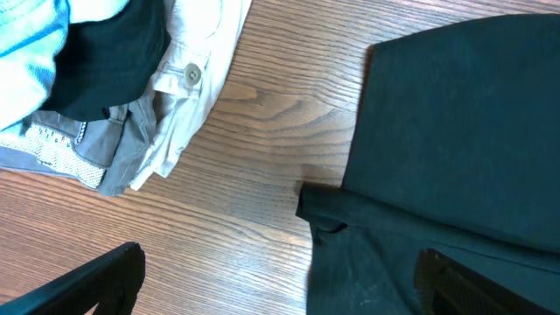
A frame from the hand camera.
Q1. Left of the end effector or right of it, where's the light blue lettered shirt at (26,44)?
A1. left

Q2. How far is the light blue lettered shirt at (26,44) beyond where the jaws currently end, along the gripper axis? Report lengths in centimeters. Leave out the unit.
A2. 6.4

